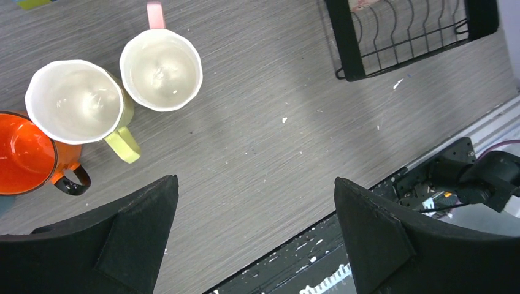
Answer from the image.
Would the orange mug near 37,157 be cut away before the middle if you cropped the photo bit by bit from its left side?
yes
Gust hitting the orange mug near 37,157 on its centre-facing side: would it move right or left in the photo?
left
If an object at the centre and the yellow mug near 78,100 were listed from right to left, would the yellow mug near 78,100 be listed before or after the centre object?
after
